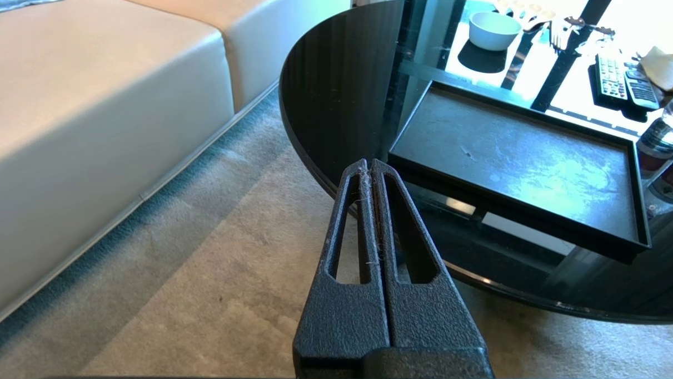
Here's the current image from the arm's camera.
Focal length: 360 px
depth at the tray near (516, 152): 58 cm
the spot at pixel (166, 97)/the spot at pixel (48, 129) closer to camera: the spot at pixel (48, 129)
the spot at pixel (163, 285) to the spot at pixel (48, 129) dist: 43 cm
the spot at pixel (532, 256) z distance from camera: 45 cm
